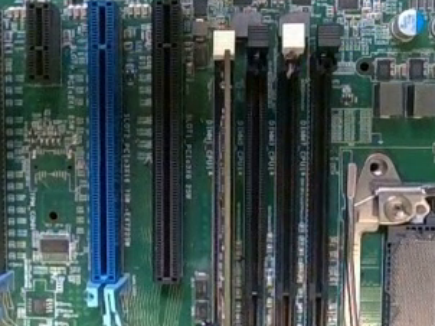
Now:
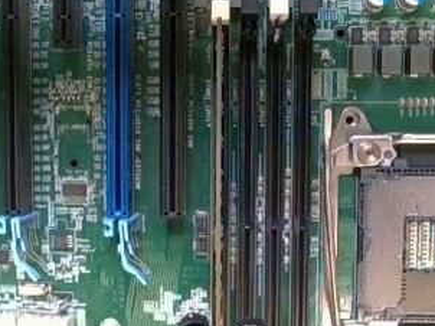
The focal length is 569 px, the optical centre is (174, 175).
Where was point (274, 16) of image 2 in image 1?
[287, 50]
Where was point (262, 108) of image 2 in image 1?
[272, 154]
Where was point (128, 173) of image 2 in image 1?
[116, 228]
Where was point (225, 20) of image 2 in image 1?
[231, 55]
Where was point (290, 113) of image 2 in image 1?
[305, 160]
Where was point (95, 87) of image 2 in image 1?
[78, 128]
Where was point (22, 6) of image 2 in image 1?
out of view
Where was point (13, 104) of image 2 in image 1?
out of view
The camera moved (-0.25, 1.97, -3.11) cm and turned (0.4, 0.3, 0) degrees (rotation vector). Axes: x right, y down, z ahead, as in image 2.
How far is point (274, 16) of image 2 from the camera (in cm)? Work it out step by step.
Match in image 1: (287, 50)
Lens distortion: small
Without the rotation = (287, 50) rotated by (-0.4, -0.3, 0) degrees = (284, 54)
Shift in y = 54 - 16 = 38 px
Pixels from centre = 54 - 175 = -121 px
Depth = (focal length * move down - pixels from centre * move ahead) / shift = (569 * 1.97 - (-121) * (-3.11)) / 38 = (1120.93 - 376.31) / 38 = 744.62 / 38 = 19.6 cm
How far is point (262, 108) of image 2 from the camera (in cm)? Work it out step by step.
Match in image 1: (272, 154)
Lens distortion: small
Without the rotation = (272, 154) rotated by (-0.4, -0.3, 0) degrees = (269, 158)
Shift in y = 158 - 108 = 50 px
Pixels from centre = 158 - 175 = -17 px
Depth = (focal length * move down - pixels from centre * move ahead) / shift = (569 * 1.97 - (-17) * (-3.11)) / 50 = (1120.93 - 52.87) / 50 = 1068.06 / 50 = 21.4 cm
